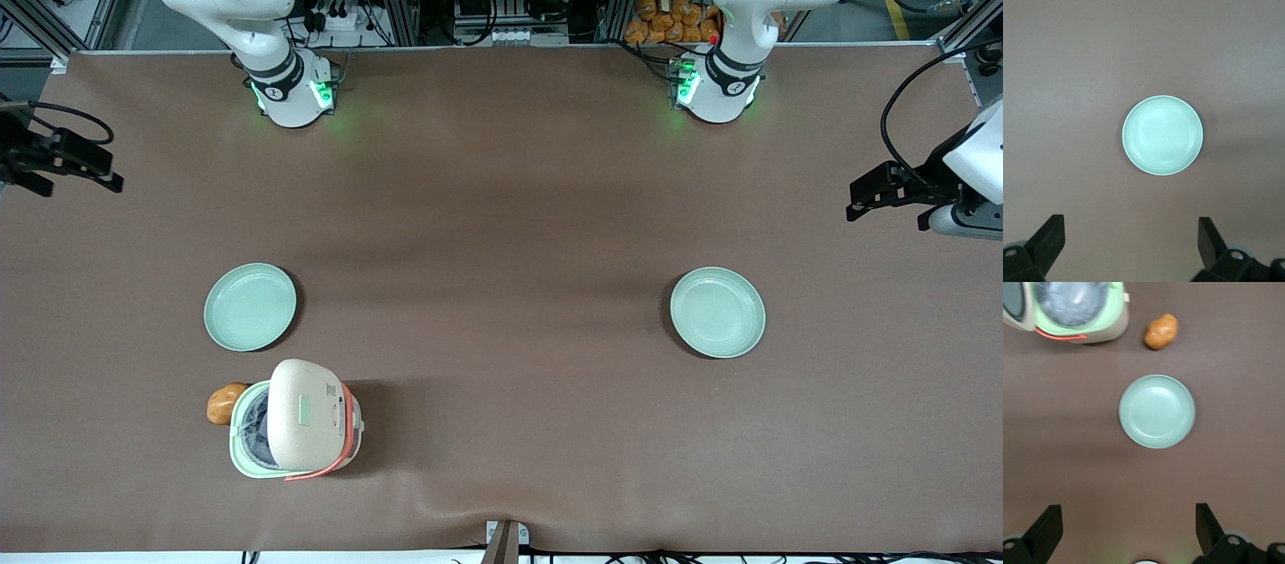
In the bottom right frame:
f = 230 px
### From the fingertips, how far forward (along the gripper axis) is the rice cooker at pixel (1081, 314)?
Roughly 30.7 cm

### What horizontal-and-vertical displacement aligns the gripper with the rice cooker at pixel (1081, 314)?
Left 11.5 cm / up 22.5 cm

